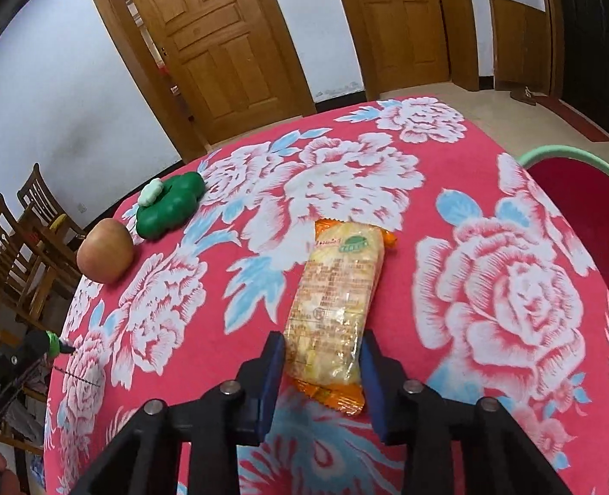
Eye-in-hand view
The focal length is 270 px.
1. Tell me how much more distant point (390, 54) is than point (143, 237). I need it in centimetres.
126.3
2. So how far away from us is point (336, 409) in this picture (centimetres)?
10.4
3. I need the actual distance from point (140, 395) to point (170, 440), not the on-screen one. I need it in centimetres.
12.6
4. Is point (170, 440) at less than 3 cm from the camera?
Nope.
5. How much distance separates the camera from point (223, 412) (centimetres)?
6.2
6. Compute the depth of point (140, 395) in camera coordinates. I need it in centimetres.
14.1
7. Let me know the depth of point (201, 119). I need it in centimetres.
180.5
